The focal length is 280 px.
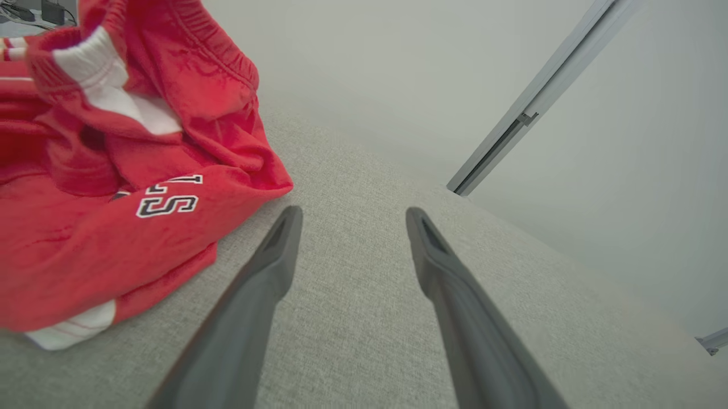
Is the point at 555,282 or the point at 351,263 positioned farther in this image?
the point at 555,282

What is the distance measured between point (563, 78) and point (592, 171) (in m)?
0.251

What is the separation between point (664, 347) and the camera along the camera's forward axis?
0.338 meters

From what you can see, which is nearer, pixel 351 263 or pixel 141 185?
pixel 141 185

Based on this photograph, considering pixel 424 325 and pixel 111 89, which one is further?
pixel 424 325

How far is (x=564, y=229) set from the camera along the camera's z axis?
2.504ft

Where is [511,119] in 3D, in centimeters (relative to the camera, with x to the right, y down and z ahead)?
(33.8, -17.7, 63.3)

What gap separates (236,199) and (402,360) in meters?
0.151

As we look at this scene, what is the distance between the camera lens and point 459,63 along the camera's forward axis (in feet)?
1.927

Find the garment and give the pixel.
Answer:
[114,227]

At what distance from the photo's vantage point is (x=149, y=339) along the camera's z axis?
0.139 meters

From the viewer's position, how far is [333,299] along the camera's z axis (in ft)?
0.647

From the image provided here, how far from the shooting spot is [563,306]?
0.304 meters

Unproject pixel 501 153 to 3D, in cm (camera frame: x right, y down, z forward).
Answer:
(34.2, -10.7, 68.6)

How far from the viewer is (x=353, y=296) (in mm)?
205

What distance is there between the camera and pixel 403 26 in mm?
567

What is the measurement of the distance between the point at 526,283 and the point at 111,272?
1.151ft

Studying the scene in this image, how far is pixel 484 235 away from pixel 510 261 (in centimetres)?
4.0
